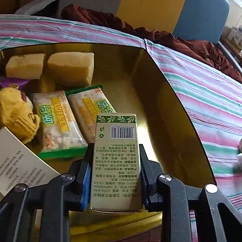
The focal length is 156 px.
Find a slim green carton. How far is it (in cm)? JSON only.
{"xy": [116, 158], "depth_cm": 9.5}
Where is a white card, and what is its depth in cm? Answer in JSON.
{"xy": [15, 165], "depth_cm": 10.6}
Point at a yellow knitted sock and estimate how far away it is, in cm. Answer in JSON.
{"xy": [13, 112], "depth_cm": 13.7}
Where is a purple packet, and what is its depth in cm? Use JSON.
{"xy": [12, 82], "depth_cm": 18.0}
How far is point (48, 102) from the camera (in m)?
0.193
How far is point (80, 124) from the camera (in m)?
0.195
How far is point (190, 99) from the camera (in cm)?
31.5
